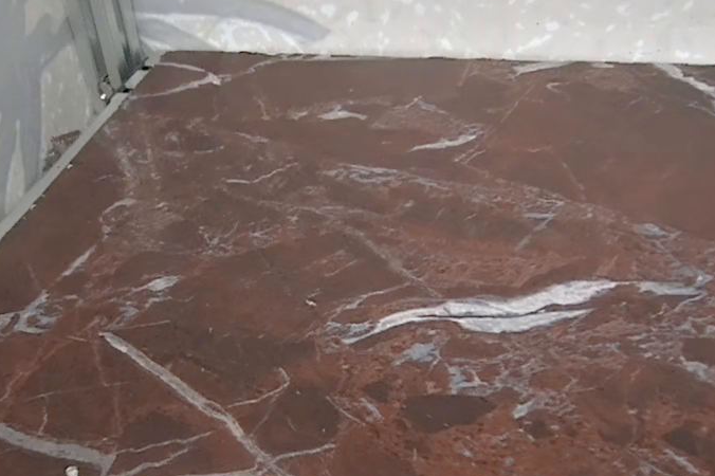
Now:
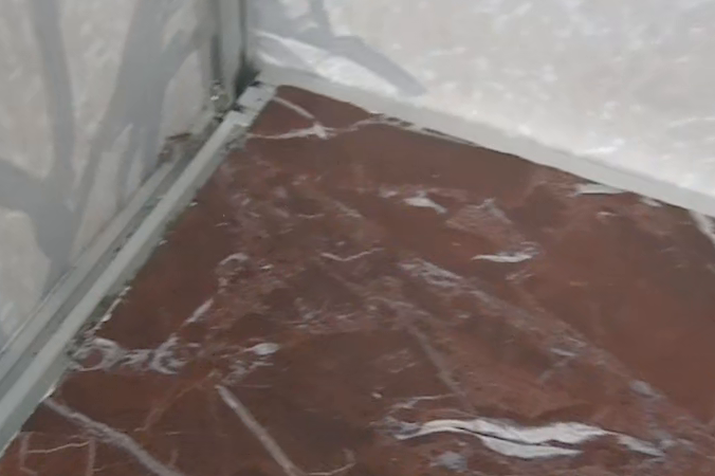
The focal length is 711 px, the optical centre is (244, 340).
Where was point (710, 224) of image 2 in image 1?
[678, 70]
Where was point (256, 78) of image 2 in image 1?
[144, 64]
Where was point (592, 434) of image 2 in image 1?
[601, 288]
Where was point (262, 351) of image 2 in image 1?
[159, 287]
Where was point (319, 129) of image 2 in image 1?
[213, 78]
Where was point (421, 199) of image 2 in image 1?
[338, 112]
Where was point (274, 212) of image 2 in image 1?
[166, 155]
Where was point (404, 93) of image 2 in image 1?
[306, 40]
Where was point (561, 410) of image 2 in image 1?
[553, 273]
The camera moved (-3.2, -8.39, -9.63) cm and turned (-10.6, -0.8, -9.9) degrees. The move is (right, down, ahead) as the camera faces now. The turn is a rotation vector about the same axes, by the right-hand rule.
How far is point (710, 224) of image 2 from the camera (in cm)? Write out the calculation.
Same point in image 1: (678, 70)
Lens distortion: small, but non-square pixels can throw off triangulation
Depth by eye ≈ 41.7 cm
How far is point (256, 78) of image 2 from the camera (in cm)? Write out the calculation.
Same point in image 1: (144, 64)
Lens distortion: small, but non-square pixels can throw off triangulation
Depth by eye ≈ 53.8 cm
